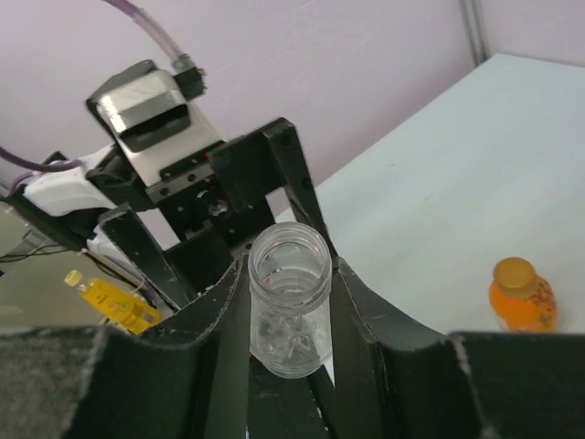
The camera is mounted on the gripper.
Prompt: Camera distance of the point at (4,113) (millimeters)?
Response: 635 millimeters

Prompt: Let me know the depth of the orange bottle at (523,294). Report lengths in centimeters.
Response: 37 centimeters

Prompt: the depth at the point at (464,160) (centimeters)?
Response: 67 centimeters

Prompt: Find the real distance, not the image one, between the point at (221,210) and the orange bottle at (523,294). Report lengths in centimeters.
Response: 32 centimeters

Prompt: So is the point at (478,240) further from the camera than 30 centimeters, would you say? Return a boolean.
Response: True

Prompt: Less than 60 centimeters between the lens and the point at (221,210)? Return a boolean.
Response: True

